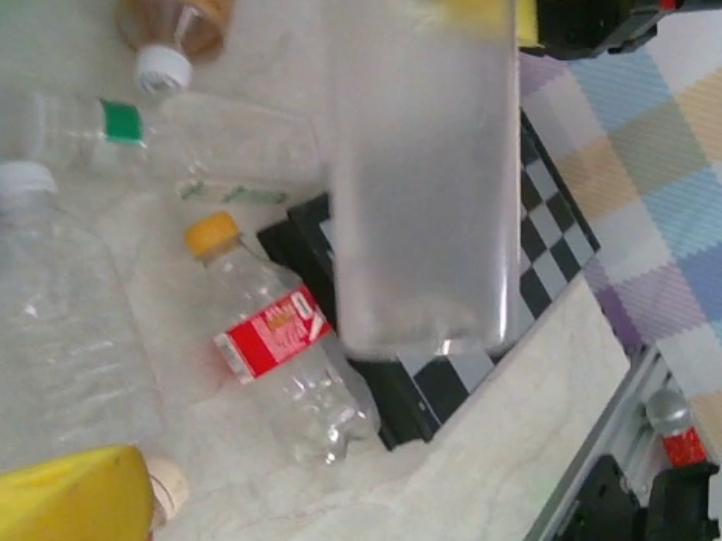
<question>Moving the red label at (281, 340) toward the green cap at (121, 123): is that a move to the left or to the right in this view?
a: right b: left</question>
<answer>b</answer>
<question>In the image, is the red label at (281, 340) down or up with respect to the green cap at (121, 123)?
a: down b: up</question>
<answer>a</answer>
